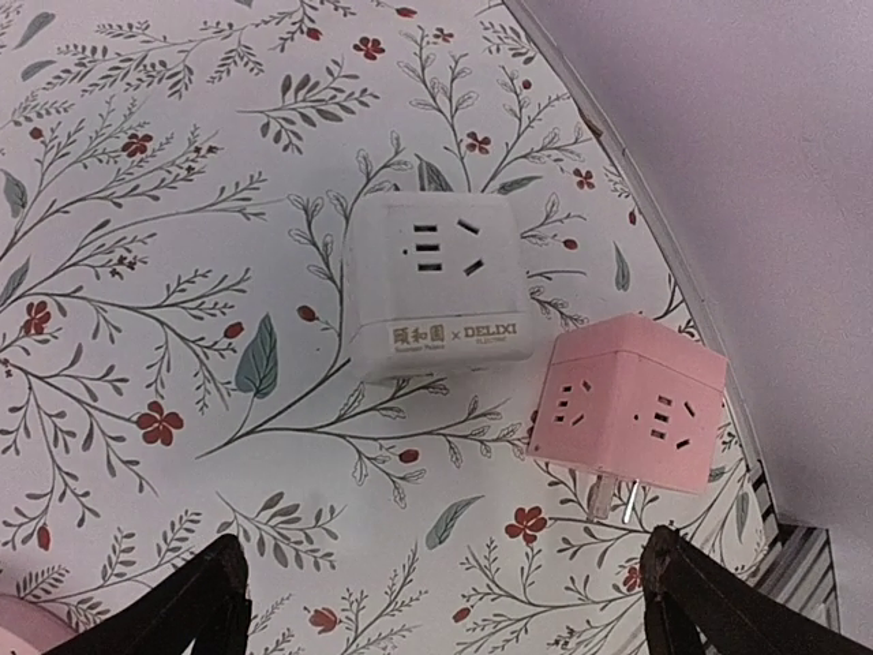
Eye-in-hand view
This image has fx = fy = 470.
Query: If you walked around to the far side and faced the camera, would the white cube socket located at (434, 276) be on your left or right relative to the pink cube socket located at (629, 410)?
Result: Right
Query: If this photo were printed across a two-page spread, which page would the pink cube socket located at (629, 410) be on, right or left?
Result: Right
